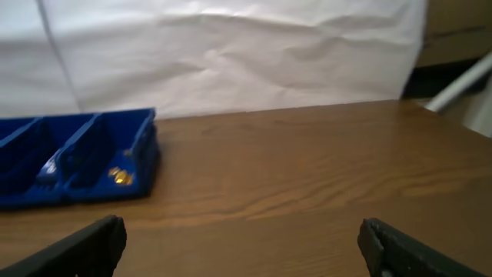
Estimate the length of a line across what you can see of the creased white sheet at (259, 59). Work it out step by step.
Actual span ~ 79.8 cm
Opposite edges: (64, 59), (416, 59)
Span in pixels = 416 - 64 = 352 px
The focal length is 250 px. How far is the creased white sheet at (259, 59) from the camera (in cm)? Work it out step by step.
Distance = focal length * actual span / span in pixels = 250 * 79.8 / 352 = 56.7 cm
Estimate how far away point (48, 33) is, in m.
0.484
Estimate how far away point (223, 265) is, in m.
0.271
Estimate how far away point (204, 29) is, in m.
0.523
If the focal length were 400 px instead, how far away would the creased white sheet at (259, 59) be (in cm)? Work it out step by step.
Distance = focal length * actual span / span in pixels = 400 * 79.8 / 352 = 90.7 cm
